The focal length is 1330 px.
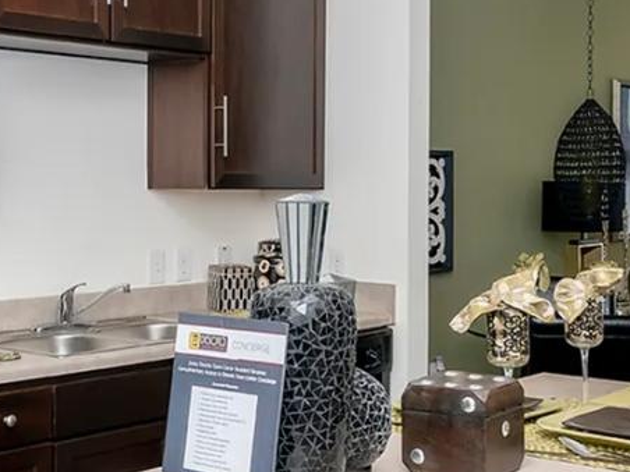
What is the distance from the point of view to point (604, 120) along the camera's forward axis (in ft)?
21.0

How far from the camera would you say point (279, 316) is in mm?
1566

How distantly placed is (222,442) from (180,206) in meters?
2.78

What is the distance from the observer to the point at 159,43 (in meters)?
3.77

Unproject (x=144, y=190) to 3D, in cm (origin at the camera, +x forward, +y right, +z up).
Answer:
(419, -54, 15)

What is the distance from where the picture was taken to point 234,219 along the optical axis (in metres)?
4.50

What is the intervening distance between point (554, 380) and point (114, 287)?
1.61 m

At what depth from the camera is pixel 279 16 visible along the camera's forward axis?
13.5 ft

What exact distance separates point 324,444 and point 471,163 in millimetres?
4518

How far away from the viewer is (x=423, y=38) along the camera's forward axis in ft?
13.8

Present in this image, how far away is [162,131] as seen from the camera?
413 cm

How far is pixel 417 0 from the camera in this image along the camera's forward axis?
416 cm

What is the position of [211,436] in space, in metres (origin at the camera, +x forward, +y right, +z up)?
(1.59, -0.13, -0.24)

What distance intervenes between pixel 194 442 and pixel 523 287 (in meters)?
0.76

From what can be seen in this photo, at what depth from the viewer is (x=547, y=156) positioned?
668 centimetres

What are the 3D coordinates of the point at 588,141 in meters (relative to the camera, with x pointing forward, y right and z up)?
(6.47, 1.32, 0.46)

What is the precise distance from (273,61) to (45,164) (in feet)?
2.57

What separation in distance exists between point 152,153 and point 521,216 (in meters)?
2.74
